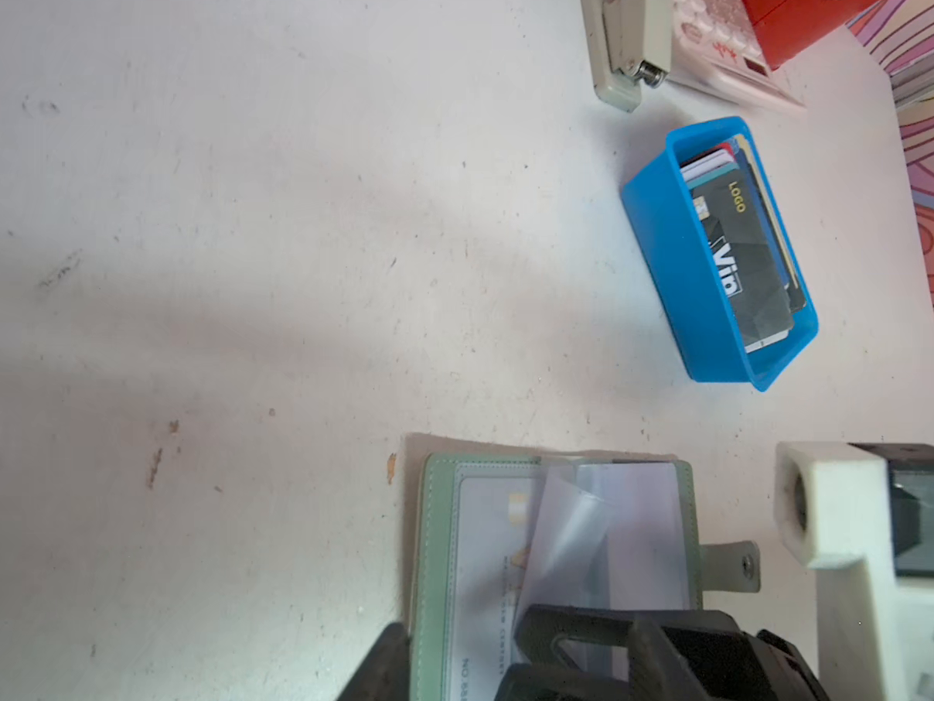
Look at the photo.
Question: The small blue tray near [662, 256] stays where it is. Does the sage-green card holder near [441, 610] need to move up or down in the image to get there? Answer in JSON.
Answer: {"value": "up"}

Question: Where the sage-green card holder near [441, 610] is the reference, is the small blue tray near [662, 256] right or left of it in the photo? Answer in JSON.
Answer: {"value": "right"}

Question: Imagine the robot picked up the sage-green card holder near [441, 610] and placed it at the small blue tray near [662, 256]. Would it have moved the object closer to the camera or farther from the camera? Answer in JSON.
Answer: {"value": "farther"}

